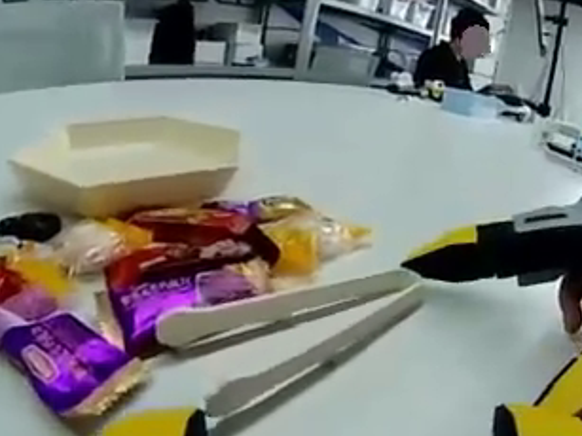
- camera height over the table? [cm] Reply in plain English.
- The camera is at 12.5 cm.
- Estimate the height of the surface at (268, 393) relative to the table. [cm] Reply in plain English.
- Its height is 0.0 cm.
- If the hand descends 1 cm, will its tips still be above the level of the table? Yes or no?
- Yes
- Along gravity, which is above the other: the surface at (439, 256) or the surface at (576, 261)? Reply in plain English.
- It's the surface at (576, 261).
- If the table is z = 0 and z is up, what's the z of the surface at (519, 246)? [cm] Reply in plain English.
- Its height is 4.6 cm.
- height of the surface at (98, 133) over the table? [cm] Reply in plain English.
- Its height is 2.5 cm.
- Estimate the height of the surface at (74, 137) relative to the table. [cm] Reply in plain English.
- It's 2.3 cm up.
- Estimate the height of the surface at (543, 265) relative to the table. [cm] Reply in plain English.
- Its height is 3.9 cm.
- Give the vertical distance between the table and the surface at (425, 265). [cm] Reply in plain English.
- Its height is 1.7 cm.
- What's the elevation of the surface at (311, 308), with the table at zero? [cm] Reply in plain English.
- Its height is 0.0 cm.
